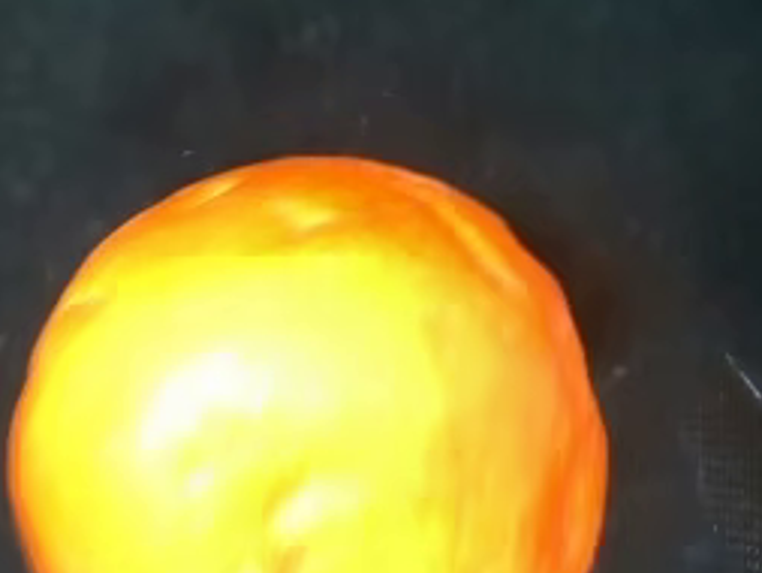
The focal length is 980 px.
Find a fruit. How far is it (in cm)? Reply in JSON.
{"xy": [311, 462], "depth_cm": 8.8}
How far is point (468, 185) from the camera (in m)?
0.146
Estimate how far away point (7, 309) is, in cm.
15.5
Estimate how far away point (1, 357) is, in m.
0.159
